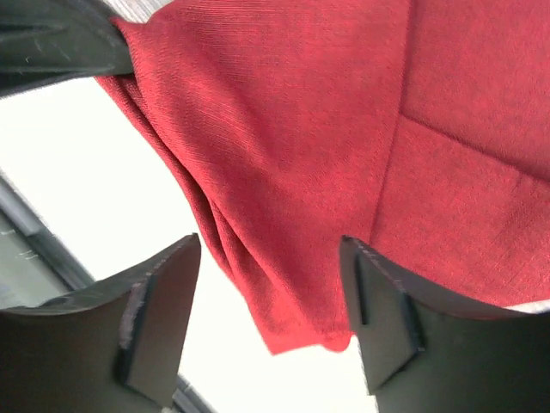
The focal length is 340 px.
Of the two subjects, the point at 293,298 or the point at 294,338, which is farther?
the point at 294,338

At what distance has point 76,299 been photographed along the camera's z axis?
76mm

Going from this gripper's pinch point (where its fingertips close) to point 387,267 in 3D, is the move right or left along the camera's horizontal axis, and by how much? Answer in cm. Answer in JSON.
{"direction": "right", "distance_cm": 3.8}

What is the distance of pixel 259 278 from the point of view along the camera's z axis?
212mm

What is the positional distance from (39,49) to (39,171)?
0.157m

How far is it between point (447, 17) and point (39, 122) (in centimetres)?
26.7

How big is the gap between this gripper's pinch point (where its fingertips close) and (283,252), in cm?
5.0

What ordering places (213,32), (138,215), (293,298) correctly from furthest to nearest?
(138,215) > (293,298) > (213,32)

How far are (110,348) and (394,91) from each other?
166mm

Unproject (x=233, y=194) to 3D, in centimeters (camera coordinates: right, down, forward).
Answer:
(-2.3, -0.6, 18.0)

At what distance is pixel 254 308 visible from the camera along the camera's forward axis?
0.716ft

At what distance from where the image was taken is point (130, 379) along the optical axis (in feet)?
0.264

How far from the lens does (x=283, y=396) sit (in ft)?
0.862

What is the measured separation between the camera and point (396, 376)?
8.7 cm

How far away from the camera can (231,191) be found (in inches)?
7.08

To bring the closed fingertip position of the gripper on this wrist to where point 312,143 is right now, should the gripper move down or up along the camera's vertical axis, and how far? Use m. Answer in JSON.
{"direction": "up", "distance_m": 0.053}

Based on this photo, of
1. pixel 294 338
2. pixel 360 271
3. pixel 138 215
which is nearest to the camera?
pixel 360 271

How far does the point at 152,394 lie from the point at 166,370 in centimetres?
1.1

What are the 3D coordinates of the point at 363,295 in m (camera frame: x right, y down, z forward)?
(0.031, 0.032, 0.120)

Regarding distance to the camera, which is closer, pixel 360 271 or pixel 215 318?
pixel 360 271

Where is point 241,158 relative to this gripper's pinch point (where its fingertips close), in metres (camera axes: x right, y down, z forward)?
(-0.016, -0.043, 0.031)

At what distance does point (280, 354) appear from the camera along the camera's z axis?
234 millimetres

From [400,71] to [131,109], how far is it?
0.136 m

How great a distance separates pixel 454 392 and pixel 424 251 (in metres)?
0.143

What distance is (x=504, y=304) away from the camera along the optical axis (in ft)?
0.633

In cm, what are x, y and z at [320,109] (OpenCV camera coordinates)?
(2.4, -5.2, 18.3)

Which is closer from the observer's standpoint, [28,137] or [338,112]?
[338,112]
